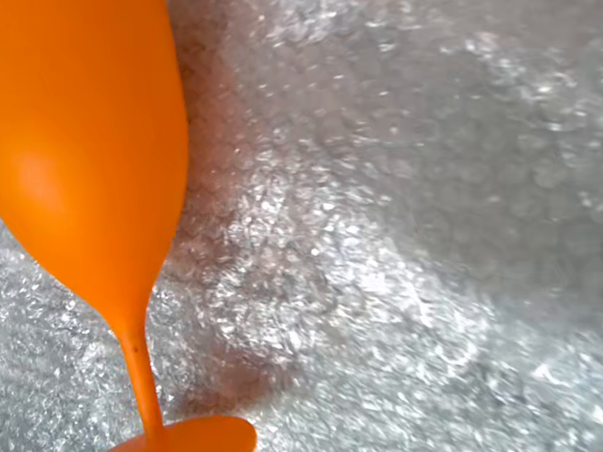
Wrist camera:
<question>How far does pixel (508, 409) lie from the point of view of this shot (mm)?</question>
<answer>roughly 179 mm</answer>
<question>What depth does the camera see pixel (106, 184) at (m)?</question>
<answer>roughly 0.155 m</answer>
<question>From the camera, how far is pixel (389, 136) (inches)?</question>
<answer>roughly 7.1 in</answer>
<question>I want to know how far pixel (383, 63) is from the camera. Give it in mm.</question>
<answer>roughly 177 mm</answer>
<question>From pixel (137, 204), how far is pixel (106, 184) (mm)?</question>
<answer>roughly 12 mm</answer>
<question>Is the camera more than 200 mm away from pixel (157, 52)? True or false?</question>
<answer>false</answer>
